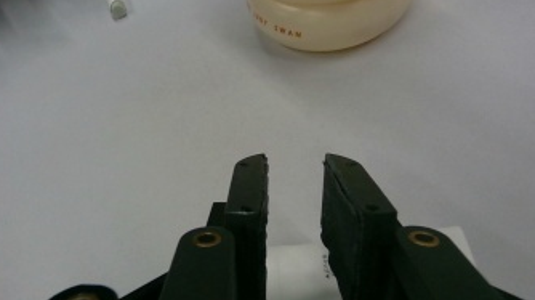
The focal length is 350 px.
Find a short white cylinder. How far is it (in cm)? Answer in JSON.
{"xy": [292, 278], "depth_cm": 13.3}
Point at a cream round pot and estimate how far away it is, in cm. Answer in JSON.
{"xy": [330, 7], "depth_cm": 18.2}
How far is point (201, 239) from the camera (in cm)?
7.2
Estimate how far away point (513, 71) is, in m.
0.179
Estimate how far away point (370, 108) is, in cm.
18.4
